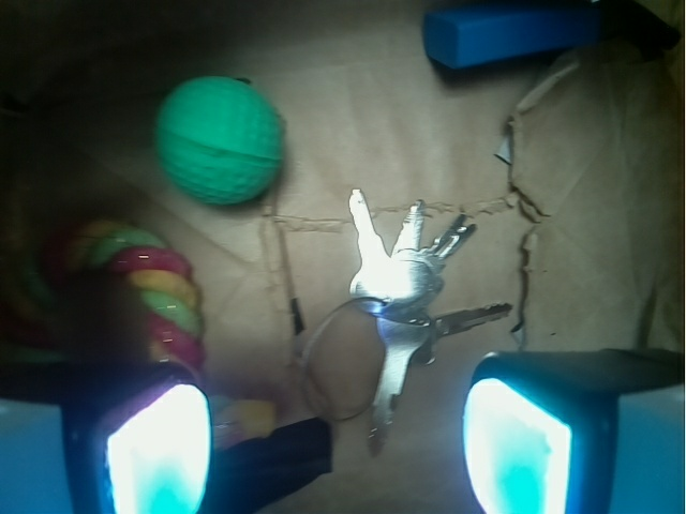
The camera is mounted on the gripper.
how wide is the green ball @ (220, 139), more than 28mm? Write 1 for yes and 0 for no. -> 1
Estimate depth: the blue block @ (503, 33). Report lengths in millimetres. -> 116mm
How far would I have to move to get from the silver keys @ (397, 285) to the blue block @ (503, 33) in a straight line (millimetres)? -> 98mm
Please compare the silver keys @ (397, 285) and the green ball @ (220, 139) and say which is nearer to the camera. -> the green ball
